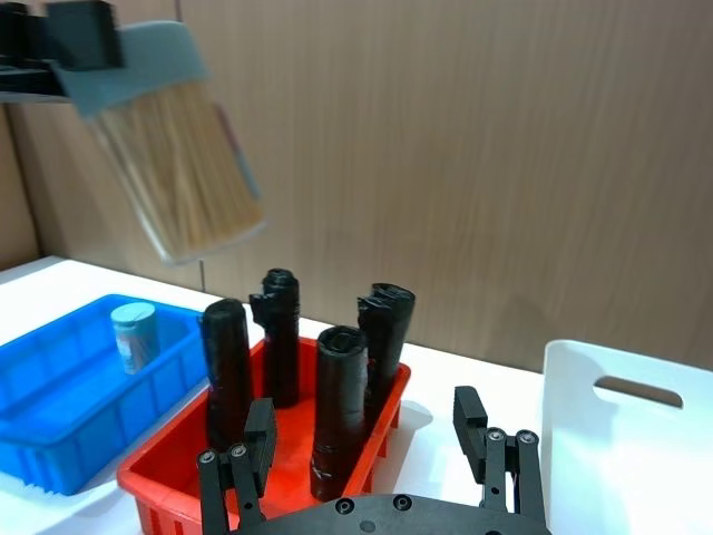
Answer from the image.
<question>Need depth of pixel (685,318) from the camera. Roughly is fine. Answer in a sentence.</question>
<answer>I'd estimate 20 inches.</answer>
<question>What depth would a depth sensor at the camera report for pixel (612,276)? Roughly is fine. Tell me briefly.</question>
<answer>Roughly 20 inches.</answer>
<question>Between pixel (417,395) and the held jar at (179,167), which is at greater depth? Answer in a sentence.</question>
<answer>Pixel (417,395) lies farther out.</answer>
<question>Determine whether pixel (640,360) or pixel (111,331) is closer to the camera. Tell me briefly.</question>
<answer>Closer: pixel (640,360)</answer>
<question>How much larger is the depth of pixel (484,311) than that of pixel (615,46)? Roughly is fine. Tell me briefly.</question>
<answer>6 inches.</answer>
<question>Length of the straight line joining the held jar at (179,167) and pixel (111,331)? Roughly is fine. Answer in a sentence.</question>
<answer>It comes to 21 inches.</answer>
